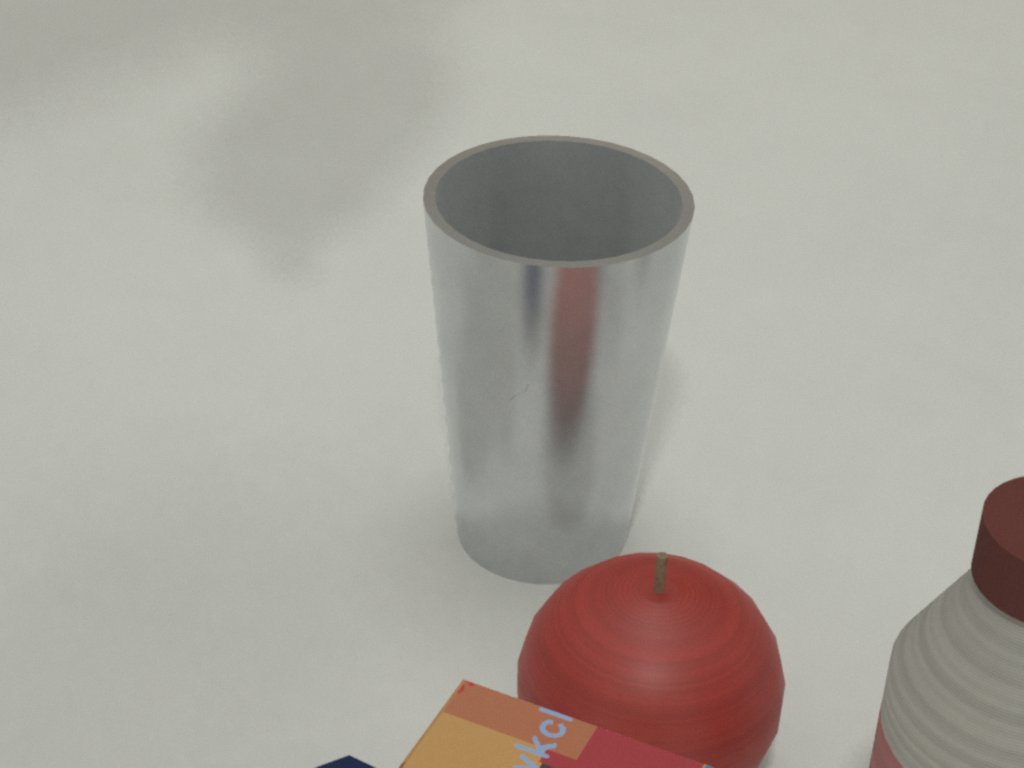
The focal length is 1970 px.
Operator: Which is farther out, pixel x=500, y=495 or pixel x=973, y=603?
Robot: pixel x=500, y=495
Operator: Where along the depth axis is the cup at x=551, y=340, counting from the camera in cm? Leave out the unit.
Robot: 48.4
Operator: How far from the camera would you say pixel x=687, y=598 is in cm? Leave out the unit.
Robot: 44.7
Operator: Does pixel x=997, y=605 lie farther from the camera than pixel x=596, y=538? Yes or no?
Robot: No.
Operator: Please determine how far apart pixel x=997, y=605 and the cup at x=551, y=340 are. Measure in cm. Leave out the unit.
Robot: 15.6
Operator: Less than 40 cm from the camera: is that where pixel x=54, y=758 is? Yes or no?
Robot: No.
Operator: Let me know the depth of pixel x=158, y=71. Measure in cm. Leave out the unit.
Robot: 79.5
